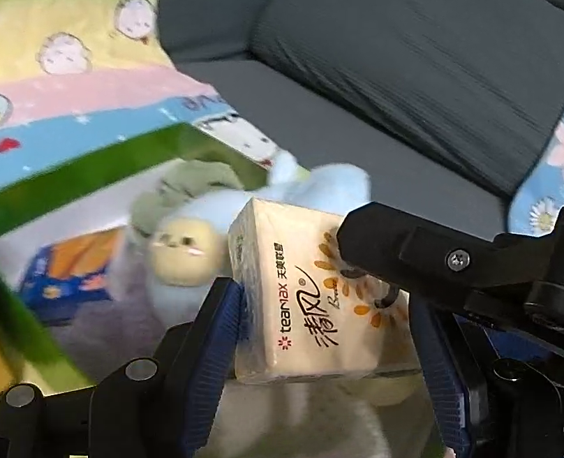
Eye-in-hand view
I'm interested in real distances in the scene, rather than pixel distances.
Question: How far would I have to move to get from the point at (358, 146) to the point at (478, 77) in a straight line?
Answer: Approx. 21.3 cm.

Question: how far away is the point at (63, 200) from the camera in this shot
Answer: Approx. 26.6 cm.

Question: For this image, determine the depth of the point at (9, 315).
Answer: Approx. 18.2 cm.

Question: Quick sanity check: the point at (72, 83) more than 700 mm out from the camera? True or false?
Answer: False.

